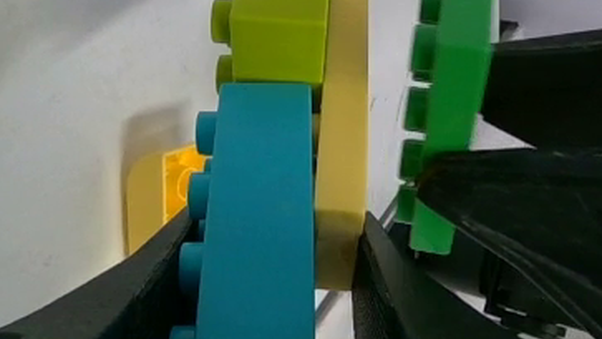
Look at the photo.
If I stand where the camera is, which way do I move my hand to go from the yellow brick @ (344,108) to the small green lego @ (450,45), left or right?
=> Right.
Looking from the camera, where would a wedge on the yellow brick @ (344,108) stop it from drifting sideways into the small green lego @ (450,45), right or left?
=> Right.
